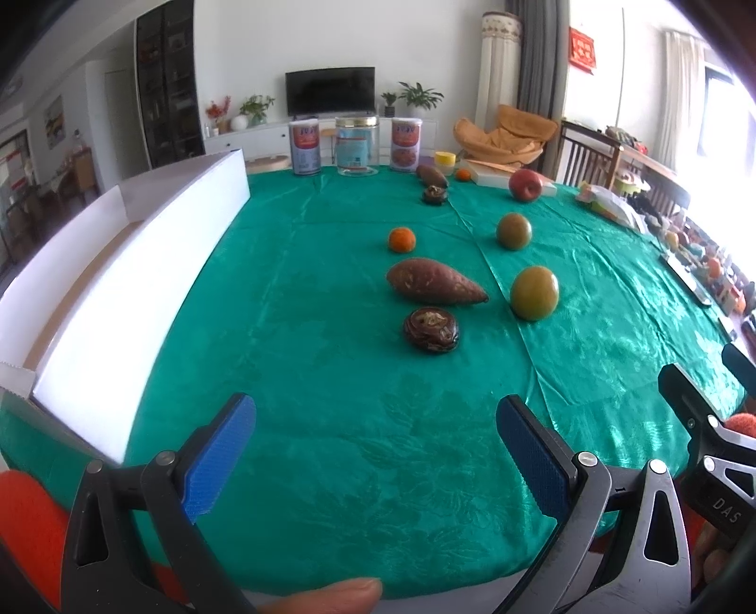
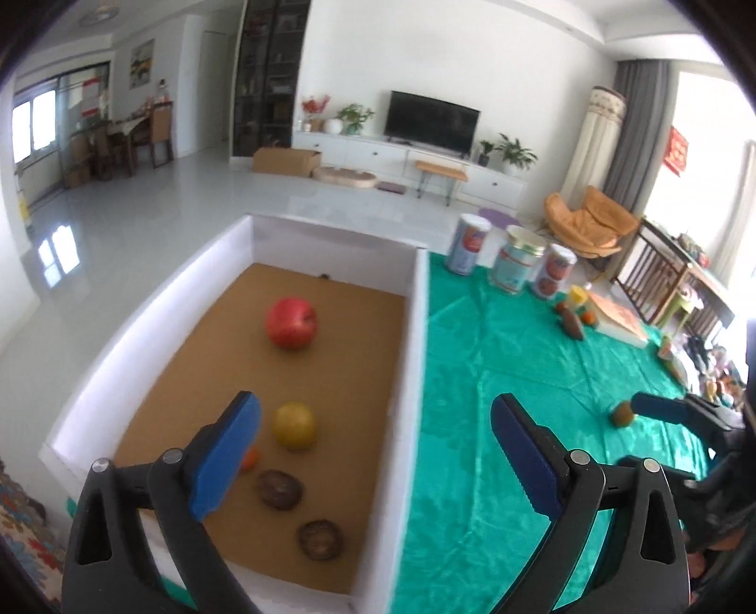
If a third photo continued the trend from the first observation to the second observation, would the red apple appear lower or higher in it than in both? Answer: Lower.
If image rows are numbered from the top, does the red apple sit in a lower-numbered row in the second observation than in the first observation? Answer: No.
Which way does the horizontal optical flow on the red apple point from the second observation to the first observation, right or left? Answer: Right.
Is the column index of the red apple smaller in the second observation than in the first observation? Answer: Yes.
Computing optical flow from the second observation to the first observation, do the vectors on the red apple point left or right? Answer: Right.
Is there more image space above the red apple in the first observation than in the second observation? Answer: No.
